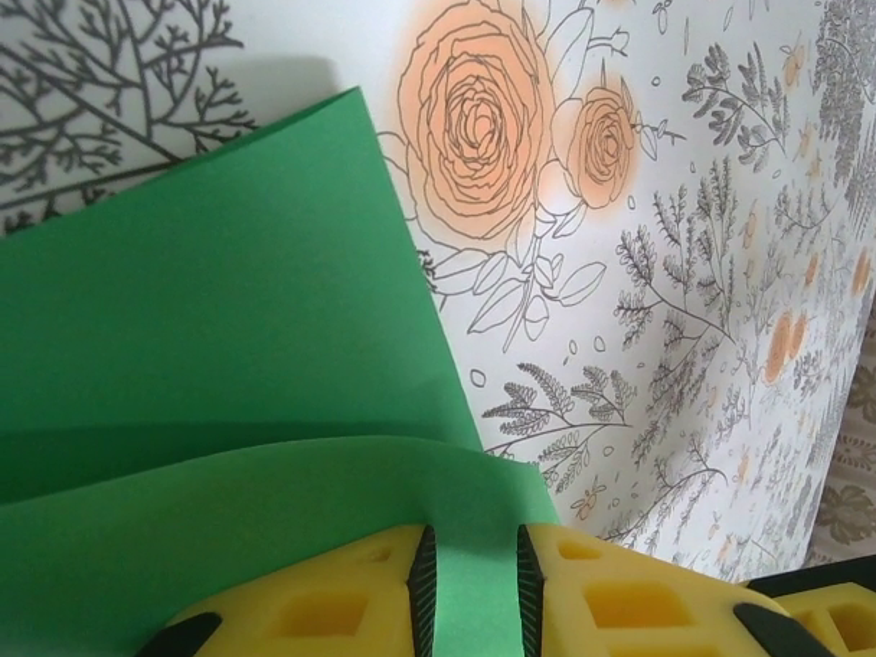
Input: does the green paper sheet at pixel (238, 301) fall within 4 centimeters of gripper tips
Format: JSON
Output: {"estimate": false}
